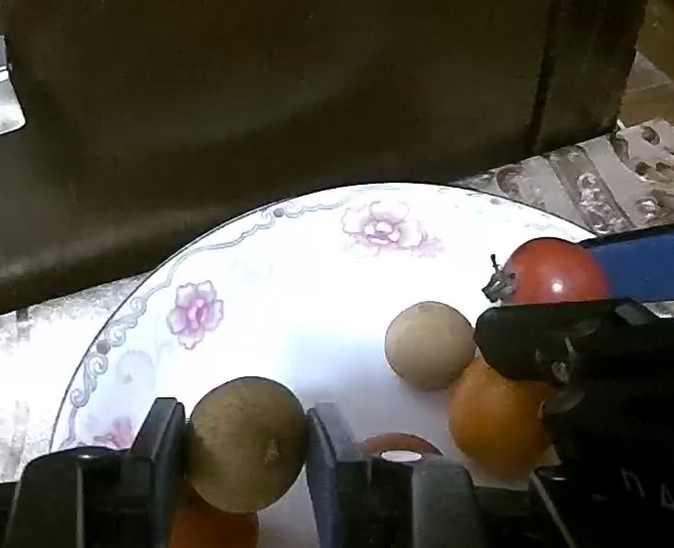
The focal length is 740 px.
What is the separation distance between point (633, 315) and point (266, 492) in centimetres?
7.6

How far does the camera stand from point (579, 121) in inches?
11.28

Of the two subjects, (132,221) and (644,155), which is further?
(644,155)

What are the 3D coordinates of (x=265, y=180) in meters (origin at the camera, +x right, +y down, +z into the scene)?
(-0.024, -0.031, 0.244)

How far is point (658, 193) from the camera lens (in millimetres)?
276

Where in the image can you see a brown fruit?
(246, 443)

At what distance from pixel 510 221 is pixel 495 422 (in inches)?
2.75

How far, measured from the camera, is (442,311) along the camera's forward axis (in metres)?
0.207

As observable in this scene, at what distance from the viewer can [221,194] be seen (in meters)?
0.241

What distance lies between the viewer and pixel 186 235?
0.247 meters

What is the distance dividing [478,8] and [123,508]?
192 millimetres

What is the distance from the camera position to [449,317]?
20.6 centimetres

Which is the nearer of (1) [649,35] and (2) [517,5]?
(2) [517,5]

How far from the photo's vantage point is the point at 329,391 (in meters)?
0.213

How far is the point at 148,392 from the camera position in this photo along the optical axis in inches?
7.83

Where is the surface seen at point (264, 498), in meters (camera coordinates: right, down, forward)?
(-0.013, 0.043, 0.137)

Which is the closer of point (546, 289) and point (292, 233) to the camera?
point (546, 289)

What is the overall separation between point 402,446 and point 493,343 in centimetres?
3.5
